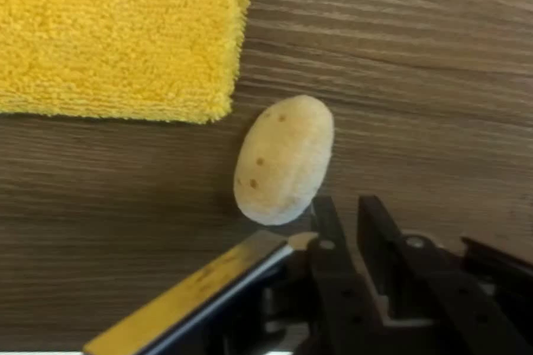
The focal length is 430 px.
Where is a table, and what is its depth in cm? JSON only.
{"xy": [469, 61], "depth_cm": 22.0}
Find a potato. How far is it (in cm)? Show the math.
Location: (282, 158)
Endpoints: (258, 223), (308, 96)
Size in pixels = √((308 − 258)² + (223 − 96)²) = 136 px
Physical size ≈ 6.3 cm
Depth = focal length × physical size ÷ size in pixels = 430 × 6.3 ÷ 136 = 19.9 cm
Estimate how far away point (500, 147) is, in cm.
23.9
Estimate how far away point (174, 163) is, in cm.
20.7
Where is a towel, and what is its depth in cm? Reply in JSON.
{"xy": [67, 38], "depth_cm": 17.2}
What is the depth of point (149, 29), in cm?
17.4
